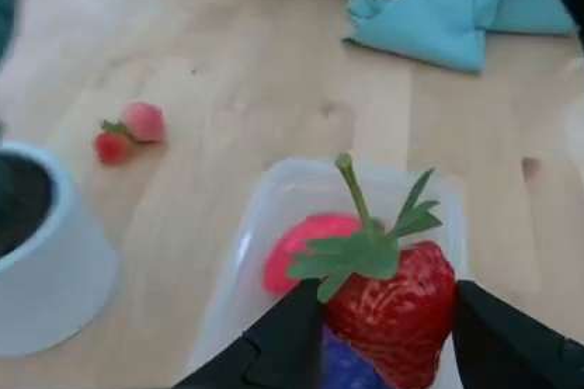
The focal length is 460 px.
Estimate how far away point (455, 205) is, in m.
0.335
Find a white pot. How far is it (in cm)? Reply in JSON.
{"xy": [16, 305], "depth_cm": 21.9}
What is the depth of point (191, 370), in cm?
24.9
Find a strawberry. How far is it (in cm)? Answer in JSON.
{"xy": [386, 285], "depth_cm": 9.4}
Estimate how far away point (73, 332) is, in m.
0.255
